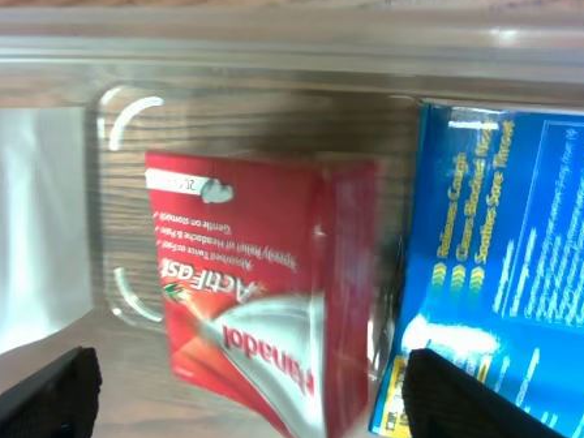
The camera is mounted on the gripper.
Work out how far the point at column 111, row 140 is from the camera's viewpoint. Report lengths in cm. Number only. 17.6
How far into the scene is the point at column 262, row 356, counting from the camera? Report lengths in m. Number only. 0.135
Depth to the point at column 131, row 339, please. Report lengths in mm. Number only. 202
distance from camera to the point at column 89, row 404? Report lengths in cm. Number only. 8.9
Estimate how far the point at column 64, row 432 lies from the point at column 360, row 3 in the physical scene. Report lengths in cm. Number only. 15.0
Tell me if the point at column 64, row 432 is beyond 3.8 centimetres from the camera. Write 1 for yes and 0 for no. 1
